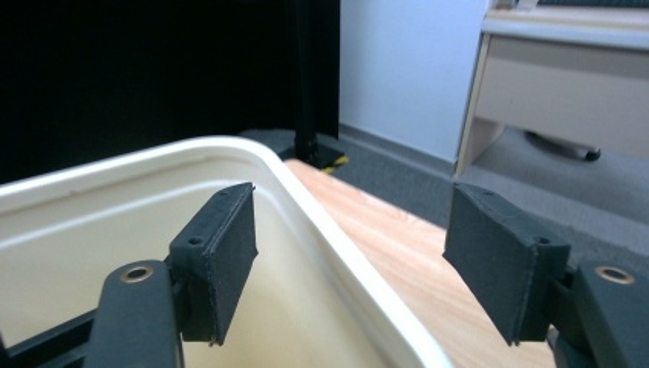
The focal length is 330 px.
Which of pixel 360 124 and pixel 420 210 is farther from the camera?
pixel 360 124

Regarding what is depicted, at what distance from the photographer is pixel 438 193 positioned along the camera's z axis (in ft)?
5.02

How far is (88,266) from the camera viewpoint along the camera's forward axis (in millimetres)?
167

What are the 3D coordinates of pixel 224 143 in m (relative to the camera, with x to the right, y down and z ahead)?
(-0.050, -0.020, 0.166)

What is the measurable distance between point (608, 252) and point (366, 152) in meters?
1.11

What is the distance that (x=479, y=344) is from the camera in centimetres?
37.5

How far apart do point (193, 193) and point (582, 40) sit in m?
1.33

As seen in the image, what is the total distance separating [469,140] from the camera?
152.5cm

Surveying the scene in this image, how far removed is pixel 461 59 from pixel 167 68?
1171mm

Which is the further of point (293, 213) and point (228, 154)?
point (228, 154)

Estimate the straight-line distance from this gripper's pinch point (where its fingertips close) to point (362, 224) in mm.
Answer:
438

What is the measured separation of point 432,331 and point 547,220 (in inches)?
48.22

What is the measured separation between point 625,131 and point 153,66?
5.497 ft

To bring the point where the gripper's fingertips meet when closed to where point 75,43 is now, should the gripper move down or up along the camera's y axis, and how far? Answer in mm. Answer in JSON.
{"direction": "up", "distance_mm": 447}

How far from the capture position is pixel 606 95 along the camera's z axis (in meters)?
1.09

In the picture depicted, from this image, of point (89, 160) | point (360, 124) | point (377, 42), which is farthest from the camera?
point (360, 124)

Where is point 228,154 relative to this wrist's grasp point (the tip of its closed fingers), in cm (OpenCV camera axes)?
(-5.7, -2.1, 5.6)

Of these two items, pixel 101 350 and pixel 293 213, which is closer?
pixel 101 350

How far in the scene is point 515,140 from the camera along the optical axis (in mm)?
1839

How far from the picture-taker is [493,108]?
54.16 inches

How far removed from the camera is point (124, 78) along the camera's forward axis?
3.900ft

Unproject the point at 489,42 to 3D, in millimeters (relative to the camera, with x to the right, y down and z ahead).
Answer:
(630, -539, 1259)

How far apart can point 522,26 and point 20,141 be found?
1698 millimetres

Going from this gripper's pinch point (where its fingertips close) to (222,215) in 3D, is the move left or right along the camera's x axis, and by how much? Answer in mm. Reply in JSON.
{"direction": "left", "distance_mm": 34}

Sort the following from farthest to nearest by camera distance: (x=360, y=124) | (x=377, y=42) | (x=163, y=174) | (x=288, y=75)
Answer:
(x=360, y=124), (x=288, y=75), (x=377, y=42), (x=163, y=174)

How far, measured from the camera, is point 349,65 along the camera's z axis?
5.748ft

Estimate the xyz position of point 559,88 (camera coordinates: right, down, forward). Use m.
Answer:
(0.836, -0.338, 1.171)
